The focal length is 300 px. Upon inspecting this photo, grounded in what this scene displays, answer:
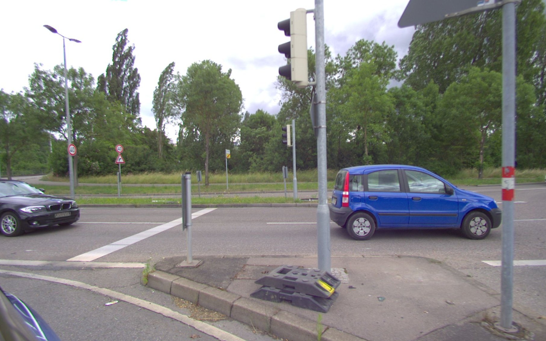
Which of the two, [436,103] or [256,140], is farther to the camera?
[256,140]

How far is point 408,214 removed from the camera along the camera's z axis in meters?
6.06

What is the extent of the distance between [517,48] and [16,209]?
9882mm

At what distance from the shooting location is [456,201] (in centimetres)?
599

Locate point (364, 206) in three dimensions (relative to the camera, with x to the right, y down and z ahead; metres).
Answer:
(1.83, 0.69, 6.00)

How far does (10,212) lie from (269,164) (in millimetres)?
27615

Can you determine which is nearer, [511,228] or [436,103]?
[511,228]

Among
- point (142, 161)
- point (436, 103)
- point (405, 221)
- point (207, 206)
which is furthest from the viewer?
point (142, 161)

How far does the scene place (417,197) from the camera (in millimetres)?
5966

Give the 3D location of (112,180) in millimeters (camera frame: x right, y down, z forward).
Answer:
(-17618, 1062, 32619)

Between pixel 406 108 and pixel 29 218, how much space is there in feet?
102

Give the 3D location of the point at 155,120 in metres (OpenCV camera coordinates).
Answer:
(-17.68, -7.42, 44.88)

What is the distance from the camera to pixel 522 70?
2.25 metres

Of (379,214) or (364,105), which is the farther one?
(364,105)

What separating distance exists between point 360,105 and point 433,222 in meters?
16.7

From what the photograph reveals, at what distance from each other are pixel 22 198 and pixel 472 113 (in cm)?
2828

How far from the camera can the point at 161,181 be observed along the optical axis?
30788 millimetres

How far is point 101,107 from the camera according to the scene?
25403 mm

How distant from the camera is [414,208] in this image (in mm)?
5982

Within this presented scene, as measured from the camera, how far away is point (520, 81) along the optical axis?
2.24 metres

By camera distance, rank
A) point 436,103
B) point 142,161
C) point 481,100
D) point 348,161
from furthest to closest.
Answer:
point 142,161, point 348,161, point 436,103, point 481,100

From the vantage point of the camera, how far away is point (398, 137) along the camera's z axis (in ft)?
102

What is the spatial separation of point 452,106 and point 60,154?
44.7 metres
